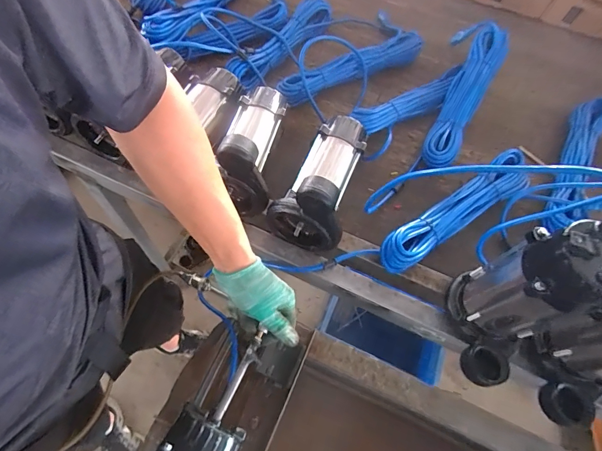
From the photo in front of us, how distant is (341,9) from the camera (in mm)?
972

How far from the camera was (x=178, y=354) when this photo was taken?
114.8cm

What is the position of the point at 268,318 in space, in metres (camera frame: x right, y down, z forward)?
(-0.044, 0.119, 0.449)

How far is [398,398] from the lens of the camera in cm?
52.5

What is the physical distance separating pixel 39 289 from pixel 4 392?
94 mm

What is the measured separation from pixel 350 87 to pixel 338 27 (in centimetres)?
22.7

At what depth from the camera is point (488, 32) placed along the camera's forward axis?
2.603 feet

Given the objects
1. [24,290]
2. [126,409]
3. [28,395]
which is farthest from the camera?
[126,409]

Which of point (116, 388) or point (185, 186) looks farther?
point (116, 388)

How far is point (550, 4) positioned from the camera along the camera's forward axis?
3.068 ft

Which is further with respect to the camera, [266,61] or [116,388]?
[116,388]

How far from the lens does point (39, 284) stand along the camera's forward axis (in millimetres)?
265

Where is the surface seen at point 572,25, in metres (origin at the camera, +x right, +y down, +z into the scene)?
(0.670, -0.499, 0.942)

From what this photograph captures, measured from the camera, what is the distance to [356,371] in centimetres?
52.8

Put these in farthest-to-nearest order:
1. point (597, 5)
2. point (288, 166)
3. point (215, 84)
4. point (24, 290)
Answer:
point (597, 5) → point (288, 166) → point (215, 84) → point (24, 290)

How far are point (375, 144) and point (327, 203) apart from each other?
0.320 meters

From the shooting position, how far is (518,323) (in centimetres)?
51.1

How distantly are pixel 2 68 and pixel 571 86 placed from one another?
1.113 metres

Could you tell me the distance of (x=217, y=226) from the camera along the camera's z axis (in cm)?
41.9

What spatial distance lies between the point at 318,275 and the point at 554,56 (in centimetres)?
83.1

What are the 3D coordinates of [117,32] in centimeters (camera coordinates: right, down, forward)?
(-15.8, -16.6, 28.8)

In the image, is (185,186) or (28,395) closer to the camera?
(28,395)

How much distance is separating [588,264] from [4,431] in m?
0.582
